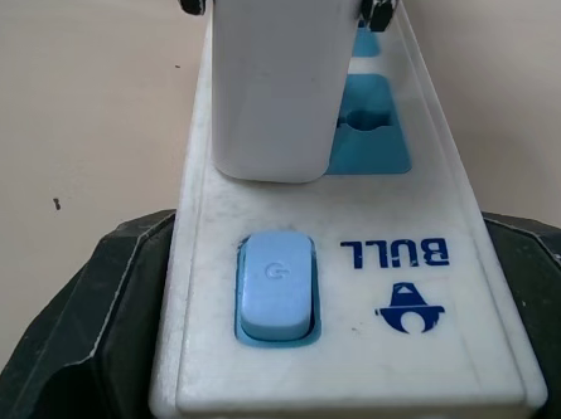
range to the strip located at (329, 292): 8 centimetres
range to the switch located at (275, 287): 7 centimetres
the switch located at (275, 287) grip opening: 1 centimetre
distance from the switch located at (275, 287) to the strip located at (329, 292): 1 centimetre
